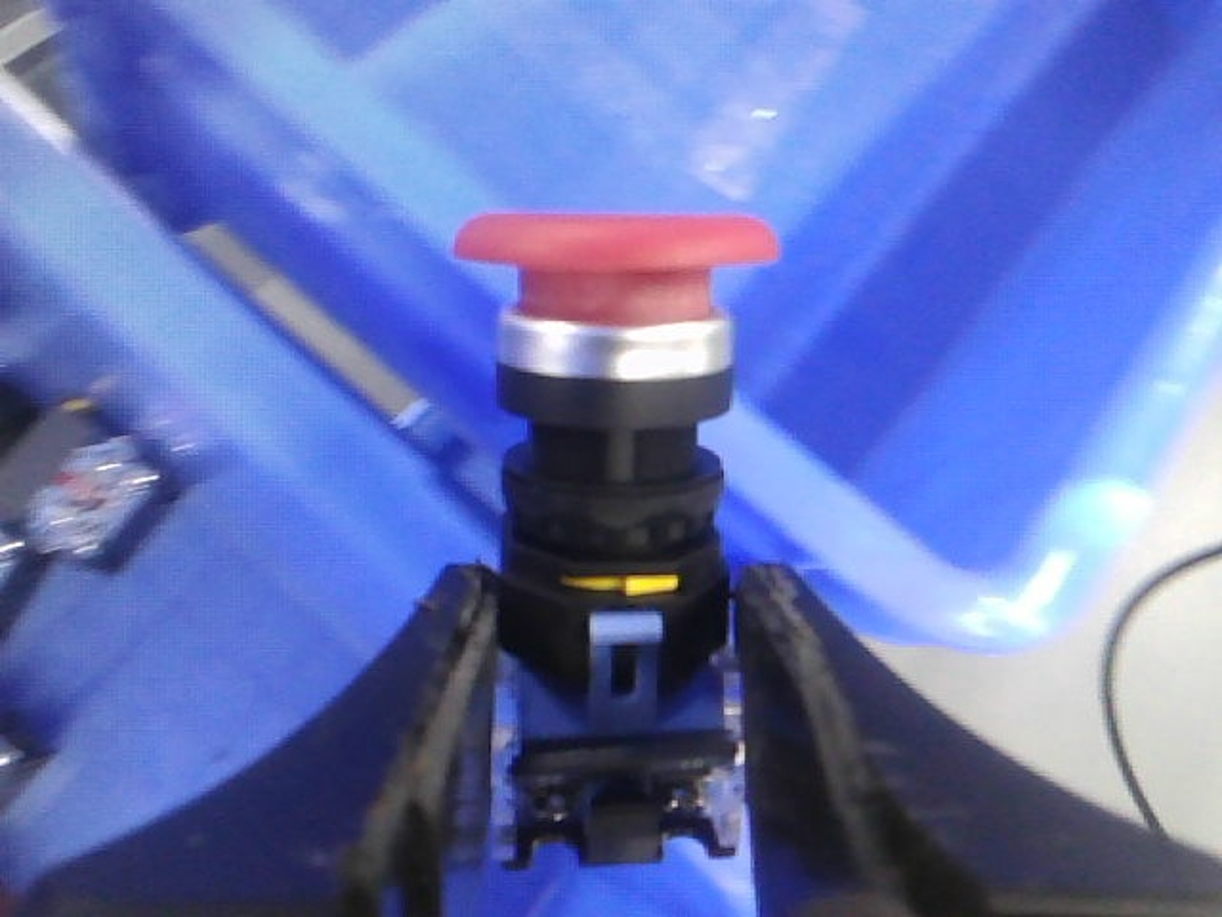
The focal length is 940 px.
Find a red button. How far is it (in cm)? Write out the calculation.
Location: (596, 268)
Edges: (616, 214), (616, 323)
Span in the image = 323 - 214 = 109 px
Actual span ≈ 1.2 cm
Depth = focal length · actual span / span in the image = 940 · 1.2 / 109 = 10.3 cm
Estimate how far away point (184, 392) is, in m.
0.167
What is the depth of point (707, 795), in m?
0.115
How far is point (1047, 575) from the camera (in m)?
0.185
